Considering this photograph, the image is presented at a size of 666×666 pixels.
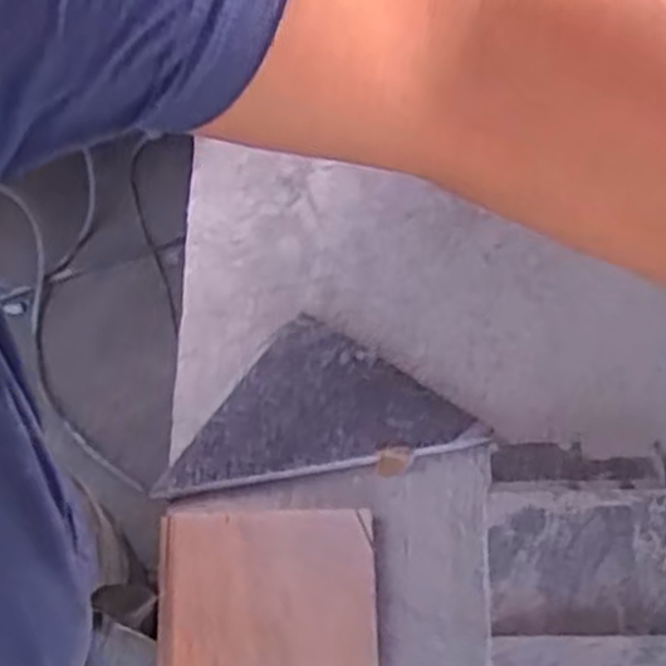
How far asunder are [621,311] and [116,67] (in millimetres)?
677

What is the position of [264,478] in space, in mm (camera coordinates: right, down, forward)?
(-58, 128, 724)

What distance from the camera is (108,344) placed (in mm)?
1685

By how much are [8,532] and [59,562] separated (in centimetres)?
8.6

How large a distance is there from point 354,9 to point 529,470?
54.8 centimetres

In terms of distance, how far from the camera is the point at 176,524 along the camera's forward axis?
2.303ft

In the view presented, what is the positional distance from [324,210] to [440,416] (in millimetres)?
242

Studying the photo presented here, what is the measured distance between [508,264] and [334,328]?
177 mm

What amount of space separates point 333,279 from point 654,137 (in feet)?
1.95

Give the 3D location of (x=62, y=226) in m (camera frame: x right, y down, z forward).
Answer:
(-0.559, -0.200, 1.860)

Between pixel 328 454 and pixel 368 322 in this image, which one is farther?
pixel 368 322

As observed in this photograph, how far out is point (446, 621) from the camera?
689mm

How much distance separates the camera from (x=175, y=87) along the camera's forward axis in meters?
0.23

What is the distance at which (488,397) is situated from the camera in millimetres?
777

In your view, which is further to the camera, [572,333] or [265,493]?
[572,333]

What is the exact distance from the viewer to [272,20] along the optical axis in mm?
225

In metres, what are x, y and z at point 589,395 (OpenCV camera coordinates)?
(0.233, 0.061, 0.774)

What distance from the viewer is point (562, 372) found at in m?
0.78

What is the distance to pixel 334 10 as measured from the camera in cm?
22.7

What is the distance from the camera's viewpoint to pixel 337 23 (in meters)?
0.23

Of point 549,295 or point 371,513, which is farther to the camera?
point 549,295
